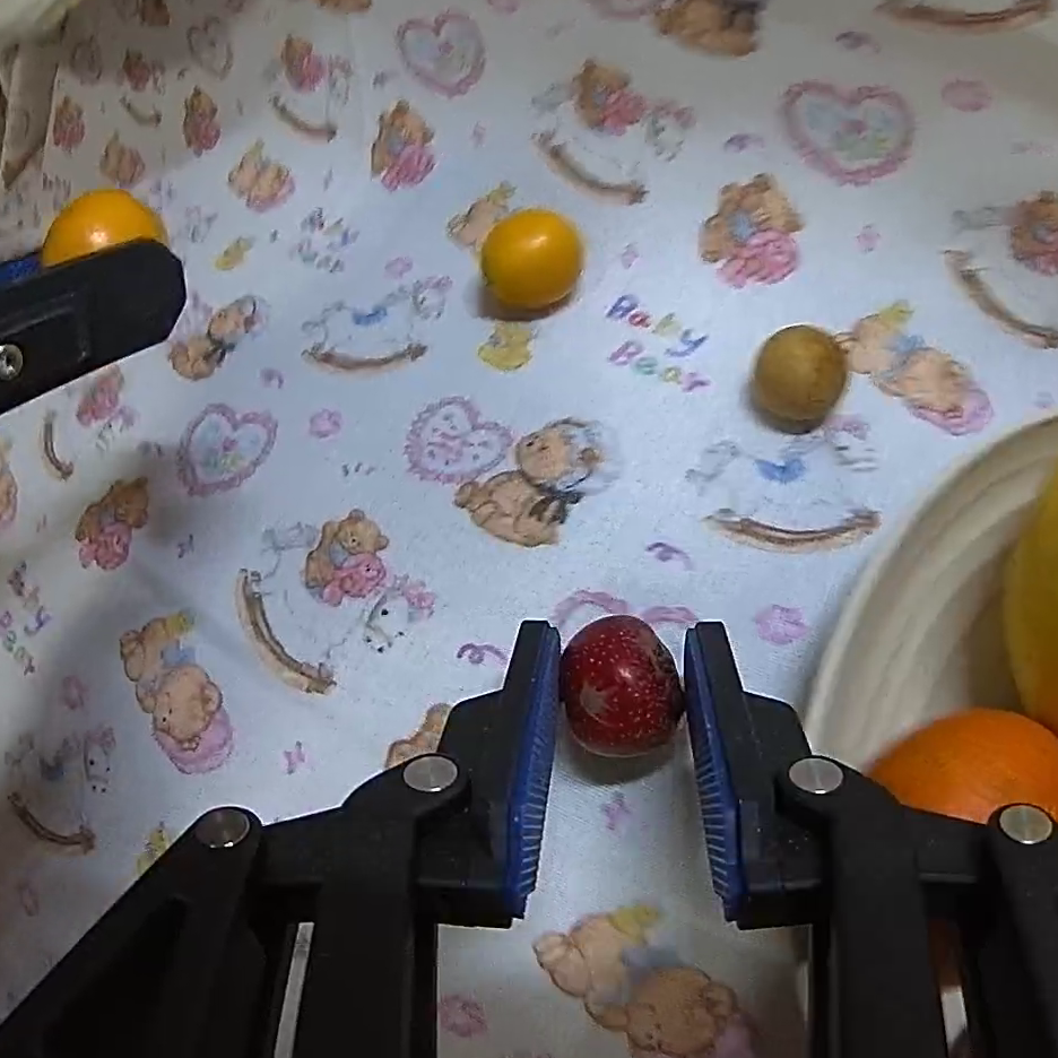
**Question:** Panning a tight window horizontally from the brownish fruit at (x=800, y=376) toward the dark red speckled fruit at (x=619, y=687): is that a pan to the left or right?
**Answer:** left

**Question:** With a gradient filter shading the lower part of the frame, which of the brownish fruit at (x=800, y=376) or the dark red speckled fruit at (x=619, y=687) receives heavier shading?
**Answer:** the dark red speckled fruit

**Question:** Suppose the picture is mirrored top-to-bottom. Is the brownish fruit at (x=800, y=376) then to the left or right of the dark red speckled fruit at (x=619, y=687)?
**Answer:** right

**Question:** Starting at the middle of the photo, does the path to the cloth at (x=849, y=41) head away from or towards the right border?
**Answer:** towards

